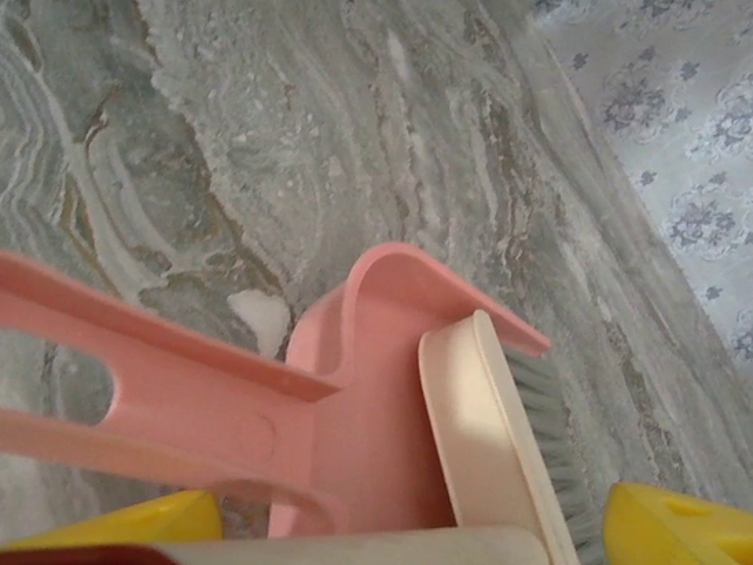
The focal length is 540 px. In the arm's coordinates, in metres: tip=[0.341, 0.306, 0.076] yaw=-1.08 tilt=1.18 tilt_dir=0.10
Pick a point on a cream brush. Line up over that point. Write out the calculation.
Cream brush: pixel (481, 435)
Where the gripper would land: (328, 536)
Gap right in the picture ≈ 0.052 m
Gap up in the picture ≈ 0.034 m
Picture right, in the arm's axes = (cos(yaw), sin(yaw)) = (cos(-1.08), sin(-1.08)) = (0.471, -0.882)
Picture up, in the arm's axes = (-sin(yaw), cos(yaw)) = (0.882, 0.471)
Move = gap right * picture right + gap up * picture up = 0.052 * (0.471, -0.882) + 0.034 * (0.882, 0.471) = (0.054, -0.030) m
Target = tip + move = (0.341, 0.306) + (0.054, -0.030) = (0.395, 0.276) m
Distance to move = sqrt(0.054^2 + (-0.030)^2) = 0.062 m
Lined up already (within 0.02 m)? 0.062 >= 0.02, so no
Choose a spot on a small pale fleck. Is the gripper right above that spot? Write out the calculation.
Small pale fleck: pixel (257, 316)
Where the gripper would land: (328, 536)
Gap right in the picture ≈ -0.011 m
Gap up in the picture ≈ 0.062 m
Picture right, in the arm's axes = (cos(yaw), sin(yaw)) = (cos(-1.08), sin(-1.08)) = (0.471, -0.882)
Picture up, in the arm's axes = (-sin(yaw), cos(yaw)) = (0.882, 0.471)
Move = gap right * picture right + gap up * picture up = -0.011 * (0.471, -0.882) + 0.062 * (0.882, 0.471) = (0.050, 0.039) m
Target = tip + move = (0.341, 0.306) + (0.050, 0.039) = (0.391, 0.345) m
Distance to move = sqrt(0.050^2 + 0.039^2) = 0.063 m
Lined up (within 0.02 m)? 0.063 >= 0.02, so no
